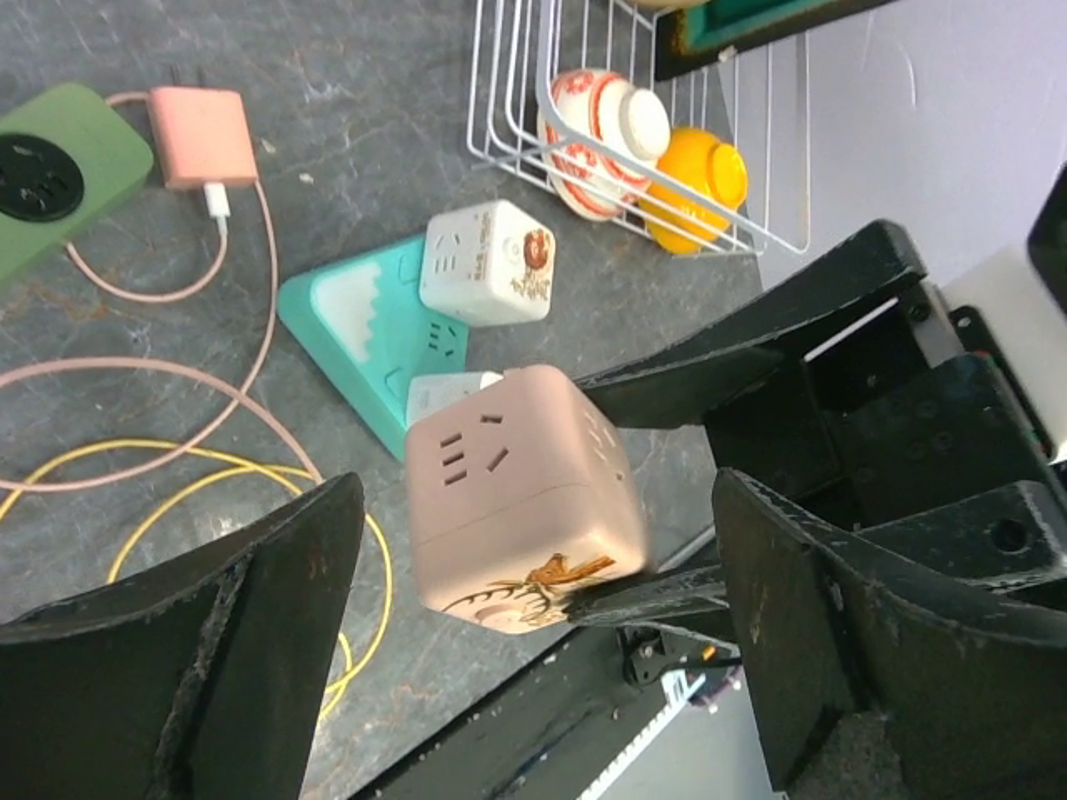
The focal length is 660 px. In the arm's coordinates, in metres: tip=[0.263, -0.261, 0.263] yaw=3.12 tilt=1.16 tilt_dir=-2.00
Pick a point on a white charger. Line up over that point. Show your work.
White charger: pixel (430, 392)
Going straight down, the gripper lands at: (432, 483)
Gap right in the image ≈ 0.096 m
Gap up in the image ≈ 0.049 m
Image right, in the arm's axes = (cos(yaw), sin(yaw)) = (cos(3.12), sin(3.12)) = (-1.000, 0.022)
Image up, in the arm's axes = (-sin(yaw), cos(yaw)) = (-0.022, -1.000)
Move = gap right × image right + gap up × image up = 0.096 × (-1.000, 0.022) + 0.049 × (-0.022, -1.000) = (-0.097, -0.047) m
New position = tip + move = (0.263, -0.261) + (-0.097, -0.047) = (0.166, -0.308) m
Distance to move = √((-0.097)² + (-0.047)²) = 0.108 m
Lined up before moving (within 0.02 m)? 0.108 ≥ 0.02, so no
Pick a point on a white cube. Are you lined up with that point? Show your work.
White cube: pixel (490, 254)
Going straight down, the gripper lands at: (432, 483)
Gap right in the image ≈ 0.106 m
Gap up in the image ≈ 0.121 m
Image right, in the arm's axes = (cos(yaw), sin(yaw)) = (cos(3.12), sin(3.12)) = (-1.000, 0.022)
Image up, in the arm's axes = (-sin(yaw), cos(yaw)) = (-0.022, -1.000)
Move = gap right × image right + gap up × image up = 0.106 × (-1.000, 0.022) + 0.121 × (-0.022, -1.000) = (-0.109, -0.119) m
New position = tip + move = (0.263, -0.261) + (-0.109, -0.119) = (0.154, -0.380) m
Distance to move = √((-0.109)² + (-0.119)²) = 0.161 m
Lined up (within 0.02 m)? 0.161 ≥ 0.02, so no
